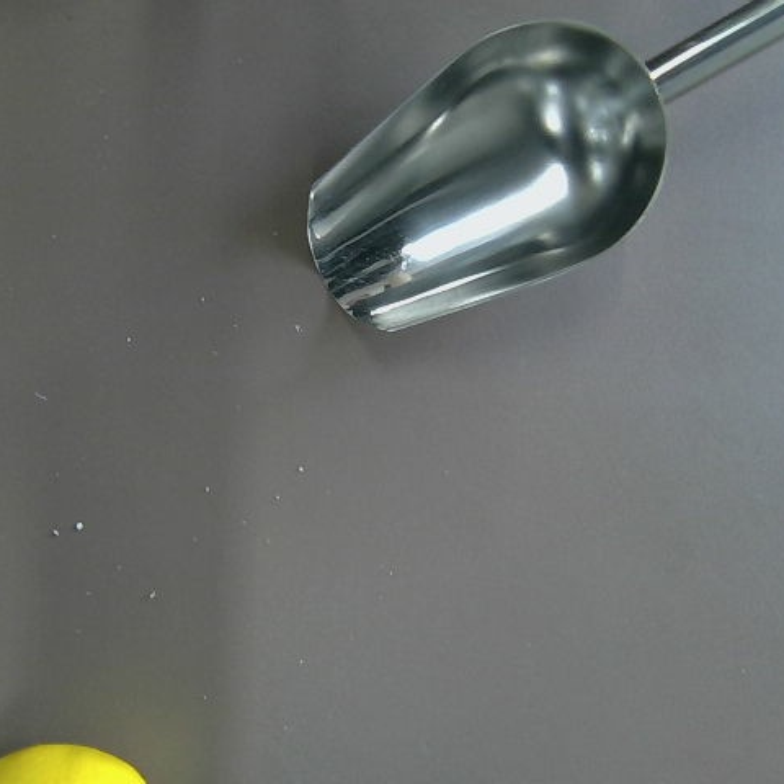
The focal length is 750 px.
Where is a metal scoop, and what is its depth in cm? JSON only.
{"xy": [497, 162], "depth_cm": 31.4}
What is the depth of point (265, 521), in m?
0.341
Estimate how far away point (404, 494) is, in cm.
34.1
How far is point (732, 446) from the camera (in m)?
0.340
